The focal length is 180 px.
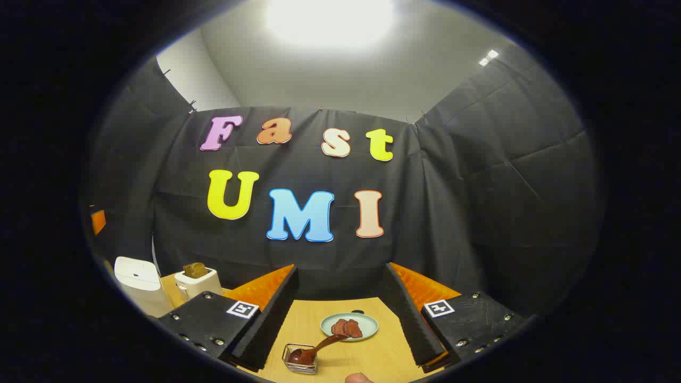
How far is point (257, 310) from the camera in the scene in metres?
0.06

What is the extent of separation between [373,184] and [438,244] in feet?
1.81

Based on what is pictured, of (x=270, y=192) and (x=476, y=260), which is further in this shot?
(x=270, y=192)

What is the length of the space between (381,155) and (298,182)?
22.82 inches

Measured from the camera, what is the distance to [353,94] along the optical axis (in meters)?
2.22

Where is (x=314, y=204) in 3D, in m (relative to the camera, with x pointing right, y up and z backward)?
(-0.155, -0.060, -0.942)

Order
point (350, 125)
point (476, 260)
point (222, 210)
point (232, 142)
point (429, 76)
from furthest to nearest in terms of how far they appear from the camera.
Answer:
1. point (429, 76)
2. point (350, 125)
3. point (232, 142)
4. point (222, 210)
5. point (476, 260)

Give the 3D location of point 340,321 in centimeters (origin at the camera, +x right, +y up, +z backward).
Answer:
(-0.7, -52.6, -46.0)

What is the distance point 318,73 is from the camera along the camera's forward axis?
5.902 feet

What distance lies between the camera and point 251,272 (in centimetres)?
75.5

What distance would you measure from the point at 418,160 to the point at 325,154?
61.7 centimetres

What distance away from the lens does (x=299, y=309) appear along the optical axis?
0.57 meters

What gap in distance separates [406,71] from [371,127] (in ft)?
4.66

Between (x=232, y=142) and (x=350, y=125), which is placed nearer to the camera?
(x=232, y=142)

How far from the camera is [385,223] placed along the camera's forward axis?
0.96 meters

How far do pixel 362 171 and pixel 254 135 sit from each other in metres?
0.78

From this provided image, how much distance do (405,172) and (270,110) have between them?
110.8 centimetres

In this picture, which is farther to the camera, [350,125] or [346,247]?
[350,125]

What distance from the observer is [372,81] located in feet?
6.15

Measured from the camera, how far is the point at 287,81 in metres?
1.95

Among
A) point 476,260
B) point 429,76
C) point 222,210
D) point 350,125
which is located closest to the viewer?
point 476,260

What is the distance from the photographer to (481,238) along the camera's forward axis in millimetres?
546

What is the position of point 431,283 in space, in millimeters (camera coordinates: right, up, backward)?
(66, -75, -98)
